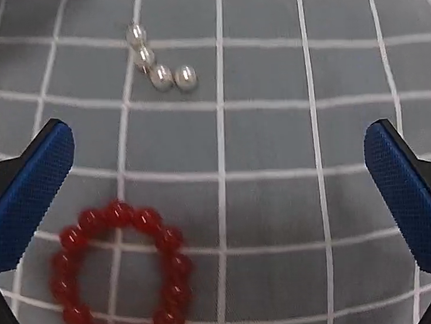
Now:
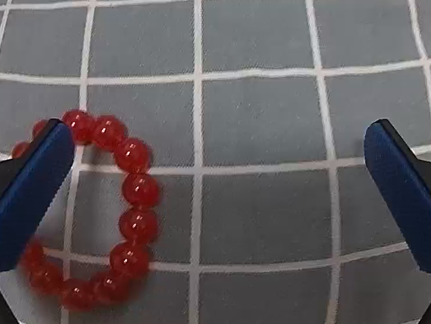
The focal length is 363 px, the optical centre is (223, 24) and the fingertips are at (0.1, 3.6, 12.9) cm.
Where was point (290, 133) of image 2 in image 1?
[296, 221]
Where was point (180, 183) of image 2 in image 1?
[208, 260]
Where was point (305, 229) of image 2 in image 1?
[308, 293]
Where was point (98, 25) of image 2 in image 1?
[132, 125]
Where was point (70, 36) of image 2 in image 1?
[105, 132]
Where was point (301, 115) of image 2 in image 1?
[305, 206]
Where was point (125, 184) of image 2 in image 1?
[163, 262]
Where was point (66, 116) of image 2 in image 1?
[108, 206]
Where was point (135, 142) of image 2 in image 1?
[171, 229]
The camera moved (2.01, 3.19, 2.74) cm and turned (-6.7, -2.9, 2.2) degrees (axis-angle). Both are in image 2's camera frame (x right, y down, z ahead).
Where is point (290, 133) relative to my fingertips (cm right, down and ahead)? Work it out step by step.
In image 1: (296, 221)
Lens distortion: too large to triangulate
Estimated depth ≈ 12.9 cm
Right of the camera ≈ 2.5 cm
Down from the camera ≈ 4.1 cm
From the fingertips = (right, down, depth) - fingertips = (2.5, 4.1, 12.9) - (0.1, 3.6, 12.9) = (2.4, 0.5, 0.0) cm
Would closing now pinch that exact spot? maybe
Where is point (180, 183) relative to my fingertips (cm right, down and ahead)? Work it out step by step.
In image 1: (208, 260)
Lens distortion: significant, but it mostly cancels in the depth
Without the rotation = (208, 260) rotated by (6.7, 2.9, -2.2) degrees = (234, 204)
Disparity in x = 234 - 180 = 54 px
Pixels from centre = 234 - 223 = 11 px
Depth = (focal length * move right - pixels from centre * move ahead) / disparity = (363 * 2.01 - 11 * 2.74) / 54 = (729.63 - 30.14) / 54 = 699.49 / 54 = 13.0 cm
Right of the camera ≈ -1.7 cm
Down from the camera ≈ 6.1 cm
From the fingertips = (right, down, depth) - fingertips = (-1.7, 6.1, 13.0) - (0.1, 3.6, 12.9) = (-1.8, 2.5, 0.1) cm
Would closing now pinch that exact spot? no
